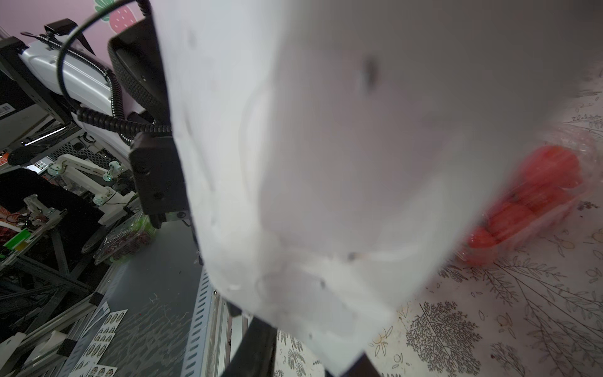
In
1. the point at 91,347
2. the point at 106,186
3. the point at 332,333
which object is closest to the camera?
the point at 332,333

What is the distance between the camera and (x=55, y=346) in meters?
0.507

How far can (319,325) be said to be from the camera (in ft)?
0.209

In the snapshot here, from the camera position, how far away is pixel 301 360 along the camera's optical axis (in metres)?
0.251

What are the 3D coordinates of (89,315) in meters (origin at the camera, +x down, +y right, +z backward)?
(0.329, -0.562, -0.569)

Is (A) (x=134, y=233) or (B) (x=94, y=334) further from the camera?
(A) (x=134, y=233)

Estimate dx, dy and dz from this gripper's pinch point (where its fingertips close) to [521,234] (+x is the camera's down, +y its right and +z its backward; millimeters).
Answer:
(-7, 209, -102)

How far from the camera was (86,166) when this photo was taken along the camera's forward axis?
1054 mm

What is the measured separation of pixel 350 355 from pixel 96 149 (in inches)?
42.40

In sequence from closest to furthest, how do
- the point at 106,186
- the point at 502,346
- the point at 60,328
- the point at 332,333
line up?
the point at 332,333 < the point at 502,346 < the point at 60,328 < the point at 106,186

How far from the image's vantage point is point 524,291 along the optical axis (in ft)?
0.652

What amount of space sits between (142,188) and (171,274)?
45.8 cm

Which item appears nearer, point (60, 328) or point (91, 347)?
point (91, 347)

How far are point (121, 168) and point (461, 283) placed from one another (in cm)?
139.7

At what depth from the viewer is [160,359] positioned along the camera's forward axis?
1.159ft

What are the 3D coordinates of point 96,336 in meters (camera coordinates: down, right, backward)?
(0.329, -0.468, -0.490)

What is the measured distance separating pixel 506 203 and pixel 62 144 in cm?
107.2

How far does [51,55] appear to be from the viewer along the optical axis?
26.8cm

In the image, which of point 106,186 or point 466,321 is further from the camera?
point 106,186

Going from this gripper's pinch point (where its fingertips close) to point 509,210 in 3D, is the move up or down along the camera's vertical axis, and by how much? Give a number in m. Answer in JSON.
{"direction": "up", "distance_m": 0.027}

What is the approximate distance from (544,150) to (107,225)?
5.332 feet

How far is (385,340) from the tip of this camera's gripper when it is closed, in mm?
191

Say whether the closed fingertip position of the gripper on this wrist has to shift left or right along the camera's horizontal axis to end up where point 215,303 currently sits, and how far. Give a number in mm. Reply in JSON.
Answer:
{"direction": "left", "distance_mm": 148}

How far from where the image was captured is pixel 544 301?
0.189 m

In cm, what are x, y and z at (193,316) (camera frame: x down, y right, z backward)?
(22.2, -18.8, -38.1)

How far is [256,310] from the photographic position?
69mm

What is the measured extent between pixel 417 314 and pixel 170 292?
0.481 meters
